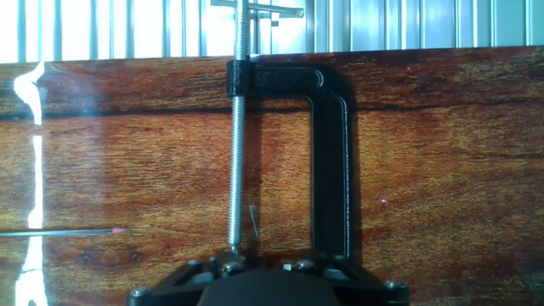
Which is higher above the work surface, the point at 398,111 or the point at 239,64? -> the point at 239,64
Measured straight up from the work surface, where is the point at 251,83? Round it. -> approximately 2 cm
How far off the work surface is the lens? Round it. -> approximately 42 cm
